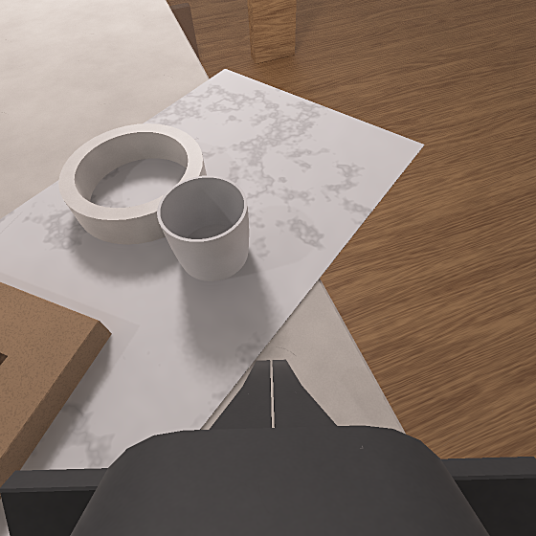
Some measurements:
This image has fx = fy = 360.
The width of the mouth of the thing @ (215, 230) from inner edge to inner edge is 4.6 cm.
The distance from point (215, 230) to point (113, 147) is 10.8 cm.
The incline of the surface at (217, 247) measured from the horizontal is 89°.
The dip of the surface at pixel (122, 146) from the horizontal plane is 90°.
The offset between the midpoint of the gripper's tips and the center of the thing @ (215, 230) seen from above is 9.6 cm.
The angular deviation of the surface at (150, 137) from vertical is 2°.
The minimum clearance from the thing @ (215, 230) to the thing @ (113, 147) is 0.8 cm.
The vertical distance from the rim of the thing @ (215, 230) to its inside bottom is 3.9 cm.
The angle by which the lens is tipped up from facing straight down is 34°.
